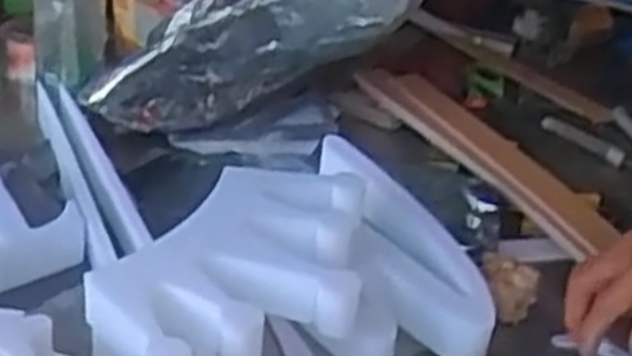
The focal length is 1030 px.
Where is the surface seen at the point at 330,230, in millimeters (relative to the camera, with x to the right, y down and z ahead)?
(11, 41, 805)

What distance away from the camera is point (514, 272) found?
85.6 cm

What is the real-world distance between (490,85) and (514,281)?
19.05 inches

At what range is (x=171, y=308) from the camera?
28.40 inches

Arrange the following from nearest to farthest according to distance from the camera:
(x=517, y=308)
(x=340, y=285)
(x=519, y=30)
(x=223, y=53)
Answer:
(x=340, y=285) → (x=517, y=308) → (x=223, y=53) → (x=519, y=30)

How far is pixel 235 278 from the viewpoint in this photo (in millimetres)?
754

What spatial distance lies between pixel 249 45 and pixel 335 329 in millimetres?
425

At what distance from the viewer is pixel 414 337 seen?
825 mm

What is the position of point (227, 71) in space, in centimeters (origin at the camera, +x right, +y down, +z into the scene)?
(-9.6, -11.5, 111.5)

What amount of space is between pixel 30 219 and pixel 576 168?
621 millimetres

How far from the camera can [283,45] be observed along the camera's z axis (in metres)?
1.033

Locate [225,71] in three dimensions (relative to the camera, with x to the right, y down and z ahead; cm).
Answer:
(-9.9, -11.6, 111.6)

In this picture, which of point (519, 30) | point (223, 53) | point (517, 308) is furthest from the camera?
point (519, 30)

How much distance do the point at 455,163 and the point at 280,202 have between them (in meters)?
0.281

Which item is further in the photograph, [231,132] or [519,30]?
[519,30]

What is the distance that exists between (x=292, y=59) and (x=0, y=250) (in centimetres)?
35.6

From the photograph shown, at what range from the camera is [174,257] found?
0.773 m

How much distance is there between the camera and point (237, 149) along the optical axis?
3.631 ft

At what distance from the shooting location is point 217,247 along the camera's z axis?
0.770 metres

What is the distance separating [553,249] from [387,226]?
17.0 cm

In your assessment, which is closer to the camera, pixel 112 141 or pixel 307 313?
pixel 307 313

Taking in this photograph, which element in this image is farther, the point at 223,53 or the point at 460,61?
the point at 460,61

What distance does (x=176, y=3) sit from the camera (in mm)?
1202
